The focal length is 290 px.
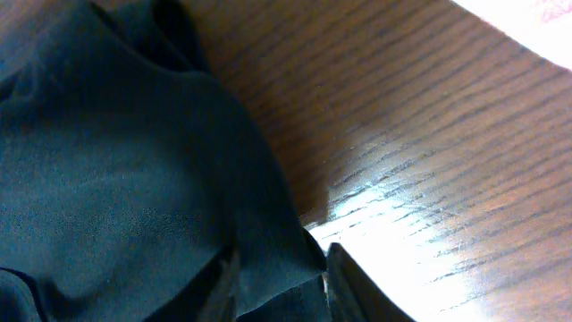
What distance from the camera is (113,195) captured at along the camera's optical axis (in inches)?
4.41

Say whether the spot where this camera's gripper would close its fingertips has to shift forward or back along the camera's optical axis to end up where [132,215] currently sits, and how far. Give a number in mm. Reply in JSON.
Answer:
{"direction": "forward", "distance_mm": 19}

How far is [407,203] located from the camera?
0.323ft

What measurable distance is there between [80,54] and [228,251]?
77 millimetres

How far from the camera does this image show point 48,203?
0.378 feet

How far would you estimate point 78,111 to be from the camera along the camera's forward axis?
0.326 ft

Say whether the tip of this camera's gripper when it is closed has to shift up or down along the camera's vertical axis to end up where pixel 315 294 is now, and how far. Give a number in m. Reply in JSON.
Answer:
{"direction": "down", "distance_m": 0.020}

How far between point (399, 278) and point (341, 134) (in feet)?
0.205

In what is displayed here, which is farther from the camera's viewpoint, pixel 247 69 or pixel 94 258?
pixel 94 258

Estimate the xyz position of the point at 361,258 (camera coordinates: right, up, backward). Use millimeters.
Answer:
(29, -37, -109)

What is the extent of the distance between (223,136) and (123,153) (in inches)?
1.52

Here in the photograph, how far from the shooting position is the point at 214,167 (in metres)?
0.103

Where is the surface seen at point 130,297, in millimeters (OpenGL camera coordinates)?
(-67, -60, -125)

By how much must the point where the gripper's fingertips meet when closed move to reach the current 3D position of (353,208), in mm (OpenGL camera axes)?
(25, 18, -7)

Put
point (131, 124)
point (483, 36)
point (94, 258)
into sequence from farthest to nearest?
point (94, 258), point (131, 124), point (483, 36)

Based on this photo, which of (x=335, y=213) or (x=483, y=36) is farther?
(x=335, y=213)

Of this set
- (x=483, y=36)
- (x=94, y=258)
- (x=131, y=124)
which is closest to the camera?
(x=483, y=36)

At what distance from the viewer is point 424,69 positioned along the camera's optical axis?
0.082 m

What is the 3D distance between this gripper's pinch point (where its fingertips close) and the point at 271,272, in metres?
0.016

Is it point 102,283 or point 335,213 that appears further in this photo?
point 102,283

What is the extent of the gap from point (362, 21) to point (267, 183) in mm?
59

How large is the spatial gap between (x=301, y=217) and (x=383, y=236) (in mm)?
30

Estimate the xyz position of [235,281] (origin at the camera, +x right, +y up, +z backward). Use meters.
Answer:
(-0.014, -0.036, -0.087)

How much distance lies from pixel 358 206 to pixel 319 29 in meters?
0.058

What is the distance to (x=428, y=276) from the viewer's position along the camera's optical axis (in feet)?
0.357

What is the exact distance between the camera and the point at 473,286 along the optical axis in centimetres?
10.9

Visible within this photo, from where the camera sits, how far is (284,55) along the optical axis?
8.5 cm
